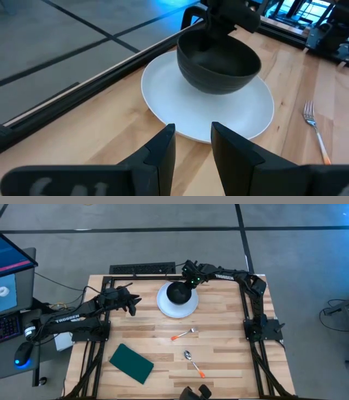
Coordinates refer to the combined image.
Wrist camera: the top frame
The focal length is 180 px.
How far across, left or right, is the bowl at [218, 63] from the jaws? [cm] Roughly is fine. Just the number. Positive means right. 7
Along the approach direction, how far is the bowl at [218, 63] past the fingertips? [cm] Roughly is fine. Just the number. 25
